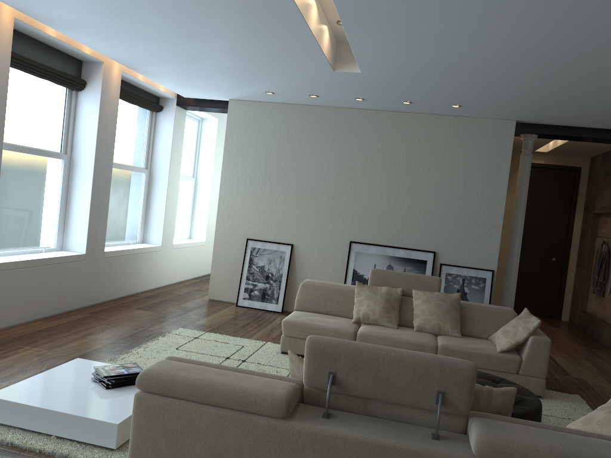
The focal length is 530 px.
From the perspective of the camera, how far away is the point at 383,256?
734 cm

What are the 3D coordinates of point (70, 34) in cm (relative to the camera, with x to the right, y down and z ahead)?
(-236, -195, 531)

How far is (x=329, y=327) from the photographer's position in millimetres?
5334

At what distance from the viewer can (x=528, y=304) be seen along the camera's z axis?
983 centimetres

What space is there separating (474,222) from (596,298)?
314 cm

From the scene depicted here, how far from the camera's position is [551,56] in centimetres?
433

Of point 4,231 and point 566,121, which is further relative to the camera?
point 566,121

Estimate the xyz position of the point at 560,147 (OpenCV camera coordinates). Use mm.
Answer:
(4238, -1353, 8791)

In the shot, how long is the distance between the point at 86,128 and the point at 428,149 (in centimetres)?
441

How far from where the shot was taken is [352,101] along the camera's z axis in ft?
22.8

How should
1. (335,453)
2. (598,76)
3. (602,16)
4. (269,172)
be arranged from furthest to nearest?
(269,172) → (598,76) → (602,16) → (335,453)

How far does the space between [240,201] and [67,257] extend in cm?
256

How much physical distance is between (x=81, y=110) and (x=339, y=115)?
337 cm

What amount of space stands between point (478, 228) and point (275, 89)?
10.7 ft

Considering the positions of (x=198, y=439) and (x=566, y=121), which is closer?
(x=198, y=439)

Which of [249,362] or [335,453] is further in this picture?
[249,362]

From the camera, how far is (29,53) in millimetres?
5562

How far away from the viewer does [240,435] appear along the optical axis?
240 cm

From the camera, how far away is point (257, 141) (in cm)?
772

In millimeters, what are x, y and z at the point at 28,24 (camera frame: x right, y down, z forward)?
(-2681, -1981, 5129)

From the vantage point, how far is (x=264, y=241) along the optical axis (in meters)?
7.71

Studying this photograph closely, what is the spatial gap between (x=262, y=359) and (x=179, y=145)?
15.0 ft

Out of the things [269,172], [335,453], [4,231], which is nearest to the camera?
[335,453]
